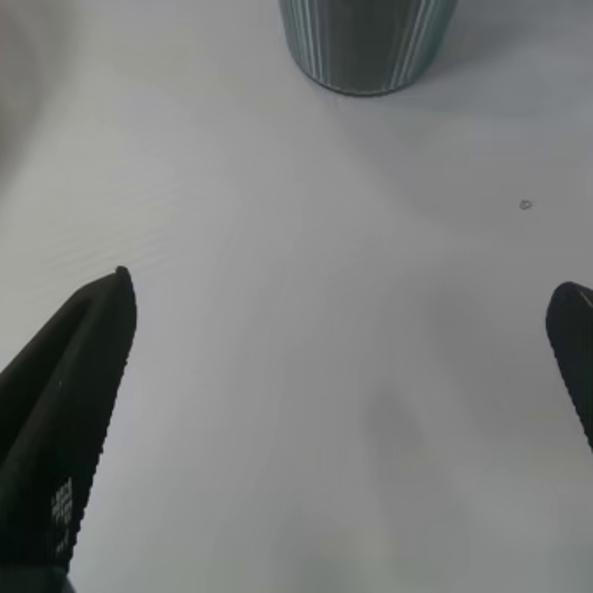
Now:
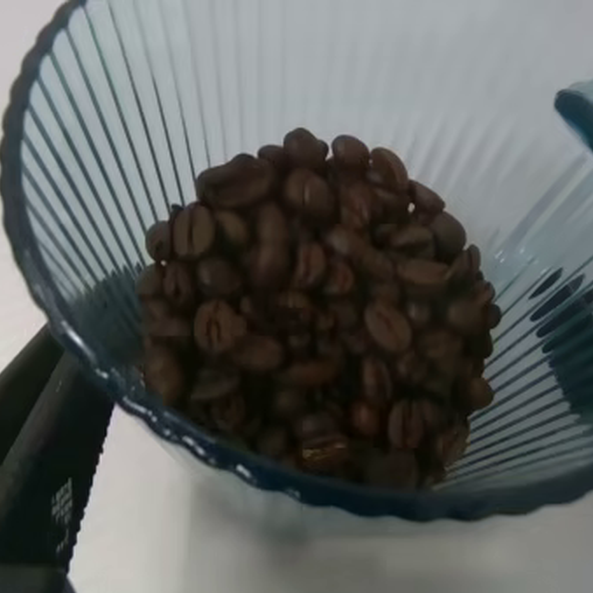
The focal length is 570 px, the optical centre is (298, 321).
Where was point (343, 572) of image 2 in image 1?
[367, 116]
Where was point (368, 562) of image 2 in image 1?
[382, 113]
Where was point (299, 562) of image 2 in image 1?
[343, 107]
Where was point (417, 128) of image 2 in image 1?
out of view
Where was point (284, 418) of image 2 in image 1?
out of view
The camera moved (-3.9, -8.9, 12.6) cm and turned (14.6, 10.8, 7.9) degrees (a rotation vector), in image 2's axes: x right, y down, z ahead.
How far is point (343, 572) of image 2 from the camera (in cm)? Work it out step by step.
Match in image 1: (367, 116)
Lens distortion: small
With the camera's turn undone = (367, 116) rotated by (-14.6, -10.8, -7.9) degrees = (241, 270)
Disparity in y = 270 − 572 = -302 px
Pixels from centre = 270 − 321 = -51 px
Depth = (focal length × move down − pixels from centre × move ahead) / disparity = (570 × (-8.9) − (-51) × 12.6) / (-302) = (-5073 − (-642.6)) / (-302) = -4430.4 / (-302) = 14.7 cm
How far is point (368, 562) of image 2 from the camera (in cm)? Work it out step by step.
Match in image 1: (382, 113)
Lens distortion: small
With the camera's turn undone = (382, 113) rotated by (-14.6, -10.8, -7.9) degrees = (254, 266)
Disparity in y = 266 − 562 = -296 px
Pixels from centre = 266 − 321 = -55 px
Depth = (focal length × move down − pixels from centre × move ahead) / disparity = (570 × (-8.9) − (-55) × 12.6) / (-296) = (-5073 − (-693)) / (-296) = -4380 / (-296) = 14.8 cm
